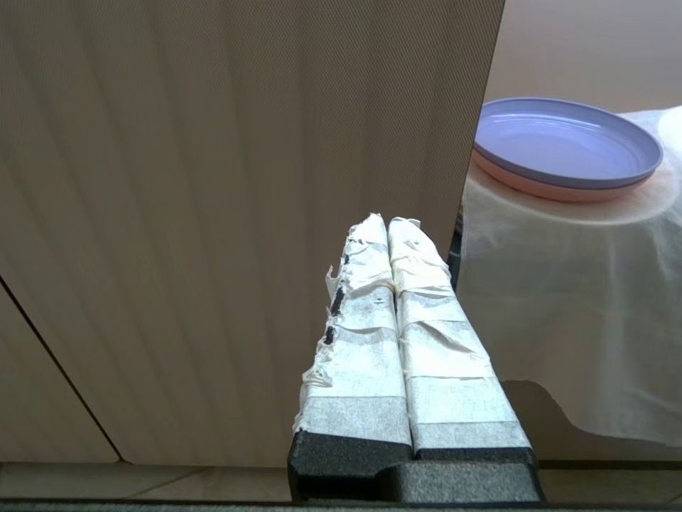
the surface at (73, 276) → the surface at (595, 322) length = 0.485 m.
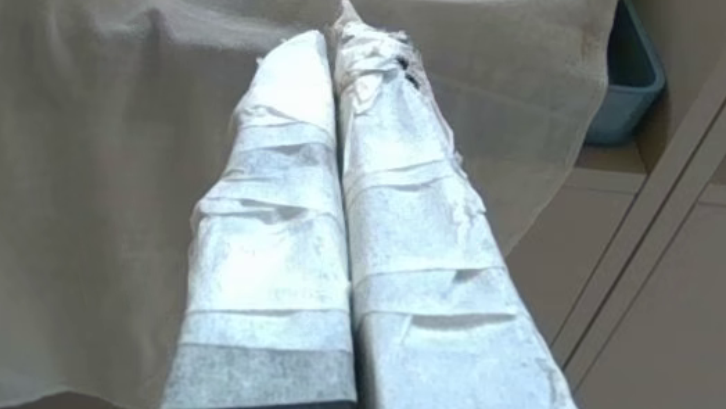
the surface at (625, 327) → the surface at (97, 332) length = 0.321 m.
